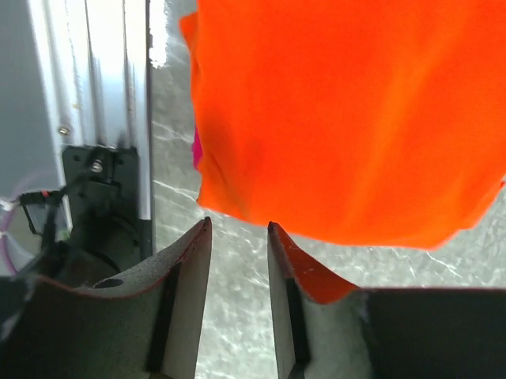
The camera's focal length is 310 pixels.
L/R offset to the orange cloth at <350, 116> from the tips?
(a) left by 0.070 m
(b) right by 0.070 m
b
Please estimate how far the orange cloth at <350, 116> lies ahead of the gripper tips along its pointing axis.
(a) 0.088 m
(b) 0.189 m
a
